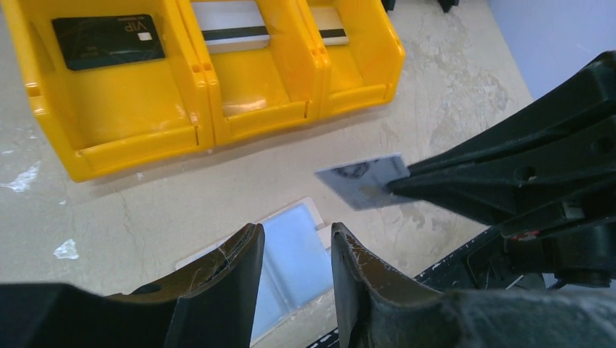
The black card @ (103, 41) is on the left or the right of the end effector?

left

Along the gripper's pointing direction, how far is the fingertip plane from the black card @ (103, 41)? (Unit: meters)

approximately 0.226 m

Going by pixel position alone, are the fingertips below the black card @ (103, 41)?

yes

